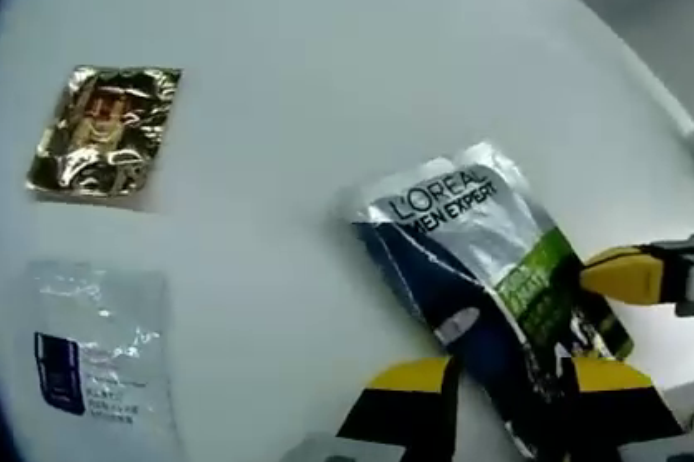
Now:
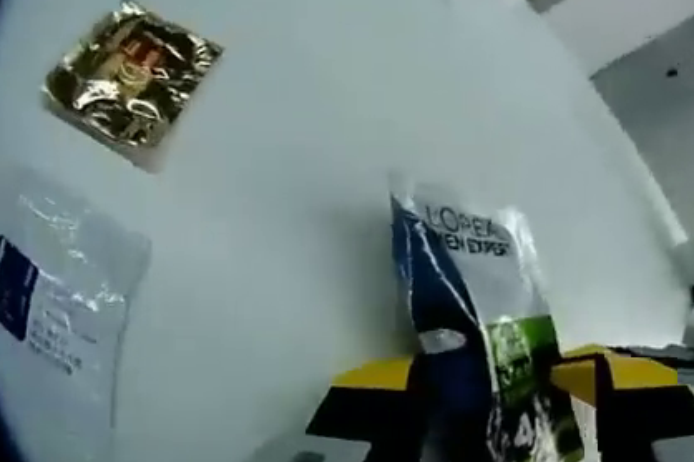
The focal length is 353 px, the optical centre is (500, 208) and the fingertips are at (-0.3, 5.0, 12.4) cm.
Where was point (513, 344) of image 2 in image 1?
[526, 286]
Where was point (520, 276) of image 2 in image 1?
[513, 204]
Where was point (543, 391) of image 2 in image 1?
[576, 303]
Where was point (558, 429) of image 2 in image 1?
[602, 330]
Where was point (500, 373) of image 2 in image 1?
[522, 321]
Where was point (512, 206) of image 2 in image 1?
[484, 140]
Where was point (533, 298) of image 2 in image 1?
[533, 218]
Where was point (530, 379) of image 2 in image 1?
[557, 305]
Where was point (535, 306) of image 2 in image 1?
[538, 226]
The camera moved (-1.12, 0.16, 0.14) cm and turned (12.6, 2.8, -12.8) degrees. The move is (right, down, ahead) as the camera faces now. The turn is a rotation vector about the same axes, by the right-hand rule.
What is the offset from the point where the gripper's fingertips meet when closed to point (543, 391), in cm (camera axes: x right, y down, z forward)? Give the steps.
Match in image 1: (576, 303)
Lens distortion: too large to triangulate
Depth ≈ 15.6 cm
Right of the camera ≈ 2.1 cm
Down from the camera ≈ 9.0 cm
Offset = (right, down, depth) - fingertips = (2.1, 9.0, 15.6) - (-0.3, 5.0, 12.4) = (2.4, 4.0, 3.2) cm
Is that point where the fingertips would close? no
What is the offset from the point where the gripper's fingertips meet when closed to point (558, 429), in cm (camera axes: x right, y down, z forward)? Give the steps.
Match in image 1: (602, 330)
Lens distortion: too large to triangulate
Depth ≈ 15.4 cm
Right of the camera ≈ 3.0 cm
Down from the camera ≈ 11.3 cm
Offset = (right, down, depth) - fingertips = (3.0, 11.3, 15.4) - (-0.3, 5.0, 12.4) = (3.3, 6.3, 3.0) cm
Is that point where the fingertips would close? no
